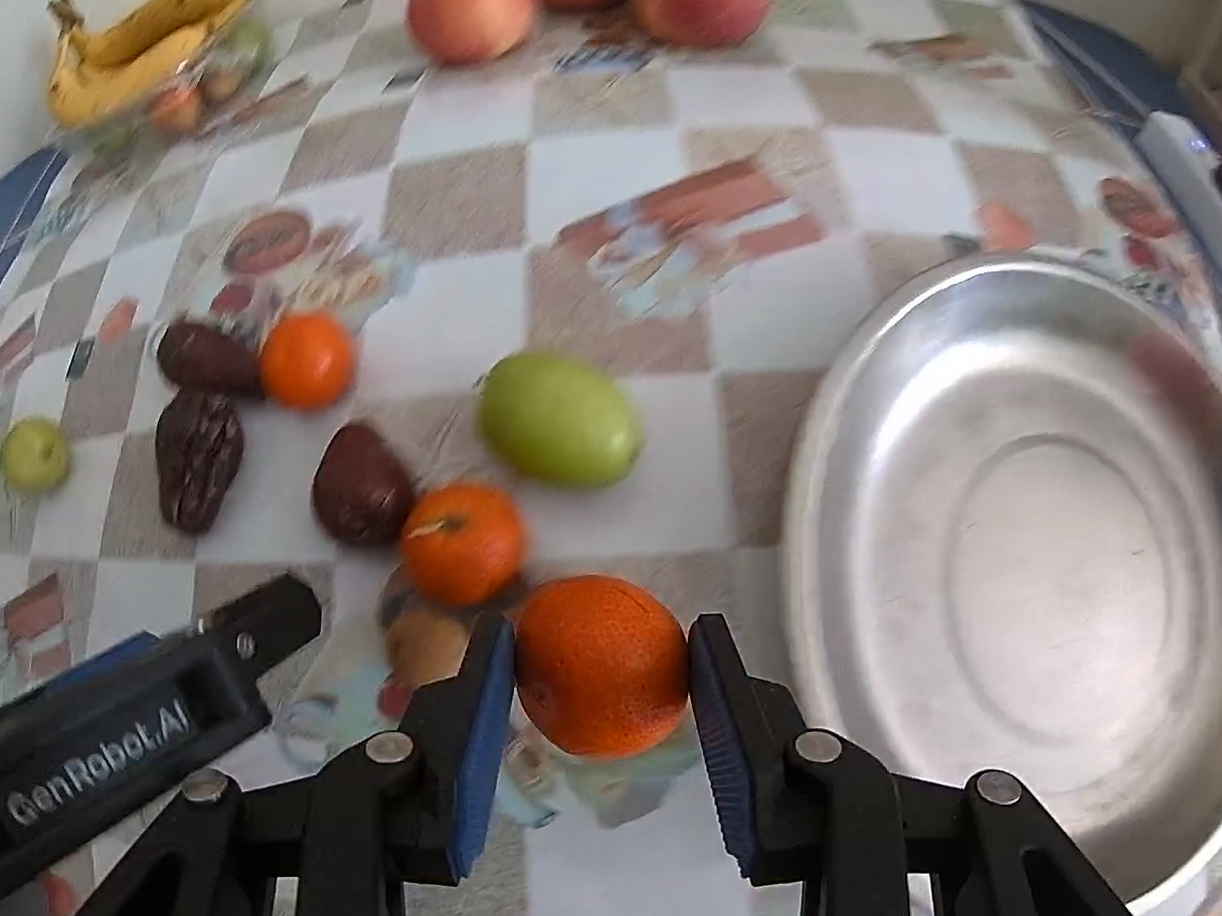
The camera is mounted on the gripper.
the large green fruit, width
I need it in cm. Digits only. -> 4.8
For this image, determine the depth of the empty steel plate. I need it in cm. Digits only. -> 16.5
Please tell me the depth of the large green fruit as seen from the camera. I need it in cm. Digits only. -> 16.5
